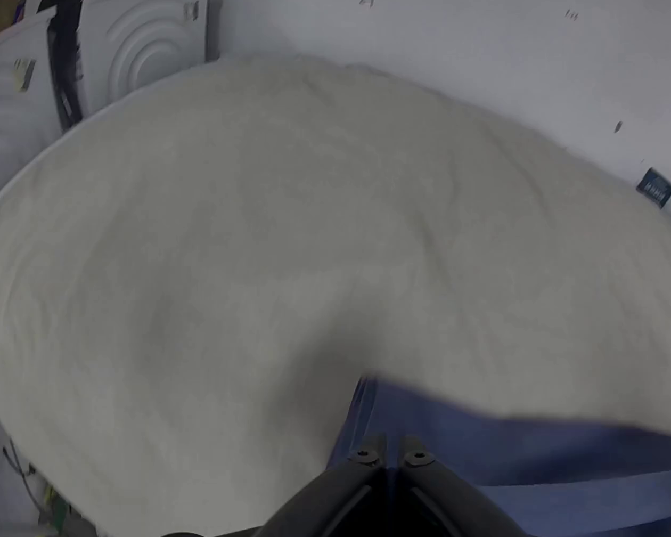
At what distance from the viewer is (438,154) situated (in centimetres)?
46.1

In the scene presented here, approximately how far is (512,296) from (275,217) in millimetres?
256

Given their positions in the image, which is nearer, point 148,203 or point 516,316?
point 516,316

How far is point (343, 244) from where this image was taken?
291mm

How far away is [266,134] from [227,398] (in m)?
0.379

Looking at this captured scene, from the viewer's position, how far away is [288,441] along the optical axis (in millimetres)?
172

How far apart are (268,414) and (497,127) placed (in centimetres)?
85.1

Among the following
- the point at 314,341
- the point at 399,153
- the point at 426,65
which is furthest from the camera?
the point at 426,65

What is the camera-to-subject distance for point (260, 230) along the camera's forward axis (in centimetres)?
29.5

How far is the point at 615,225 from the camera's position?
0.440 meters

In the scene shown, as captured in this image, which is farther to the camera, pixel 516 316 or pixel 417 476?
pixel 516 316

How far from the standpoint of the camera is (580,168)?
2.120ft

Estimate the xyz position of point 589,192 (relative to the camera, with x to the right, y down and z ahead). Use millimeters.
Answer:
(584, -204, 530)

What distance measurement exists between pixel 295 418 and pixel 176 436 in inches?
3.31

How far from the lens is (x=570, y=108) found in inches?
29.08

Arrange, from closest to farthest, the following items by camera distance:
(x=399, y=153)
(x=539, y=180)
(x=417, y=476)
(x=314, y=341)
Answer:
1. (x=417, y=476)
2. (x=314, y=341)
3. (x=399, y=153)
4. (x=539, y=180)

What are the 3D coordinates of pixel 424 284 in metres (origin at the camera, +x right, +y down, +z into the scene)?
(0.081, 0.014, 0.267)

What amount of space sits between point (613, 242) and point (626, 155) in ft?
2.475

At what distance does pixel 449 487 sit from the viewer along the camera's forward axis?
2.41 inches

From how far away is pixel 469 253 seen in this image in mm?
303

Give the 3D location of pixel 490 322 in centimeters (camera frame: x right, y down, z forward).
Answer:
(13.9, 4.7, 24.6)

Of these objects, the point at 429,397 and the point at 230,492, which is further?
the point at 429,397

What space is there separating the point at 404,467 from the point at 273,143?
1.409 ft
